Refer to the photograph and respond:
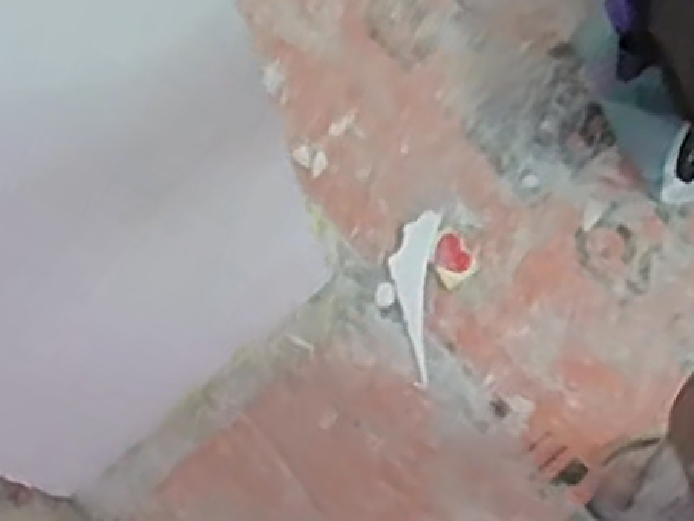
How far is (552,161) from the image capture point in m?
1.487

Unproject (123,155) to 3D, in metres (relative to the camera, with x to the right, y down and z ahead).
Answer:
(-0.159, -0.074, 0.893)

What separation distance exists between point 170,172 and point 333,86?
622 mm

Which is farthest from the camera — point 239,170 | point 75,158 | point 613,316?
point 613,316

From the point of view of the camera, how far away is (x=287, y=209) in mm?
1042

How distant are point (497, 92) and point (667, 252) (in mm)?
294

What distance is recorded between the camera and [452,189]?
58.58 inches

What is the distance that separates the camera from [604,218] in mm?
1450

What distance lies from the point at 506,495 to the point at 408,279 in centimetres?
28.6

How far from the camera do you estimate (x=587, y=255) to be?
1.442m

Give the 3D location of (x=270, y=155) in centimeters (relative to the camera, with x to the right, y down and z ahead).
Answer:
(-5.9, -8.2, 97.0)

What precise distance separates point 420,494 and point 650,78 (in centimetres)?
54.3

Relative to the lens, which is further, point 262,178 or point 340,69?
point 340,69

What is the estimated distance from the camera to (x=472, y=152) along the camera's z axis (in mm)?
1499

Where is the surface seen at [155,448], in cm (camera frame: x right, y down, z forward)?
(-22.5, 22.3, 144.2)

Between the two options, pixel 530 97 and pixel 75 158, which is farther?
pixel 530 97

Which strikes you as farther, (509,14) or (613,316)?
(509,14)

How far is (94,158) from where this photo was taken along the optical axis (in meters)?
0.878

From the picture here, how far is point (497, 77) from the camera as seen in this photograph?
1532 mm

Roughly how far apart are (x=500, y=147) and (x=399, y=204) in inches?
5.69

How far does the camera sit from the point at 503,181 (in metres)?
1.483

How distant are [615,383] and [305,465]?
37.4 cm

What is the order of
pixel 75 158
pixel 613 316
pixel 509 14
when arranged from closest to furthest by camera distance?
pixel 75 158
pixel 613 316
pixel 509 14
